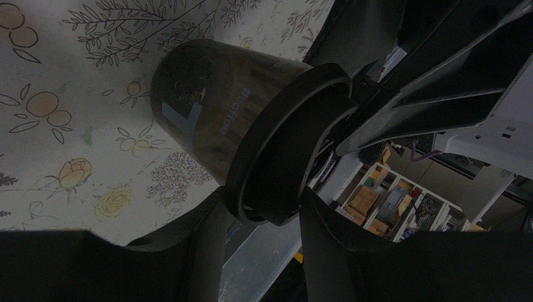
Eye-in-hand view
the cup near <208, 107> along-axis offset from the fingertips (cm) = 1.5
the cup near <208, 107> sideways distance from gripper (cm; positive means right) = -2.5
